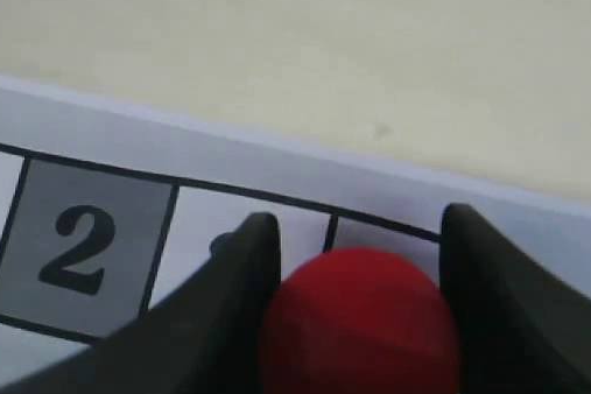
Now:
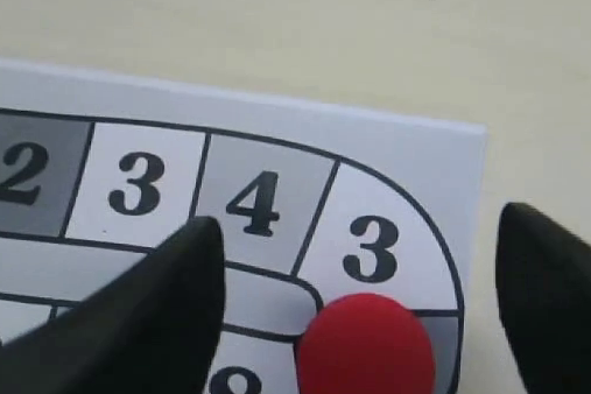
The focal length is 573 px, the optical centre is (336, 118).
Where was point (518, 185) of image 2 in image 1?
out of view
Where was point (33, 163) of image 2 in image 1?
[95, 236]
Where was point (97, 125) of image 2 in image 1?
[181, 189]
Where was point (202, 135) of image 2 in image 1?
[323, 215]
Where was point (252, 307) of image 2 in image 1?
out of view
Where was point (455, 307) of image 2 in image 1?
out of view
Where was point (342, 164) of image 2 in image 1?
hidden
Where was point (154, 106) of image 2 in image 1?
[256, 166]
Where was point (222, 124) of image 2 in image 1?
[351, 200]
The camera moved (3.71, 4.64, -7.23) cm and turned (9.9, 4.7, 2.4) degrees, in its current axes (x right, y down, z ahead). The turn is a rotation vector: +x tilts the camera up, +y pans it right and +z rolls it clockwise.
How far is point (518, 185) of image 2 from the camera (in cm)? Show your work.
Same point in image 1: out of view, so can't triangulate
Estimated depth ≈ 20.7 cm
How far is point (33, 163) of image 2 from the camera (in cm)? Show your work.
Same point in image 1: (95, 236)
Lens distortion: small
Without the rotation = (95, 236) rotated by (-9.9, -4.7, -2.4) degrees = (30, 364)
Disparity in y = 364 - 163 = 201 px
Pixels from centre = 364 - 118 = 246 px
Depth = (focal length × move down - pixels from centre × move ahead) / disparity = (573 × 4.64 - 246 × (-7.23)) / 201 = (2658.72 - (-1778.58)) / 201 = 4437.3 / 201 = 22.1 cm
